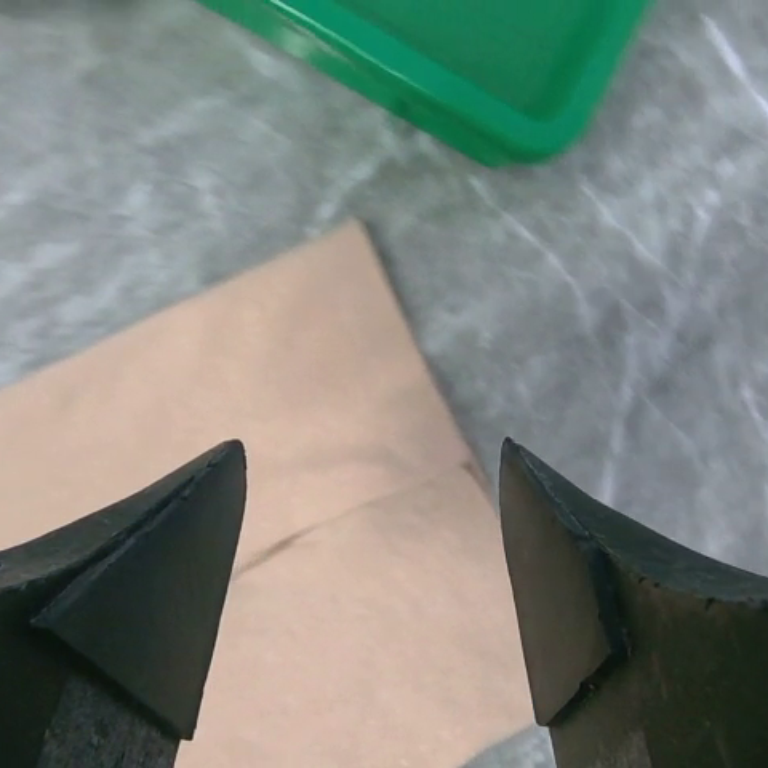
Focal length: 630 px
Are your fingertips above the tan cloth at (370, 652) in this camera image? Yes.
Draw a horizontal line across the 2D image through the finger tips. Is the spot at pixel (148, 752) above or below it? In the 2D image, the spot at pixel (148, 752) is below the finger tips.
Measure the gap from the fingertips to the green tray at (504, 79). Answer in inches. Around 7.8 inches, I'd say.
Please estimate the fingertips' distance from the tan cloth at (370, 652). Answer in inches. About 6.0 inches straight-line.
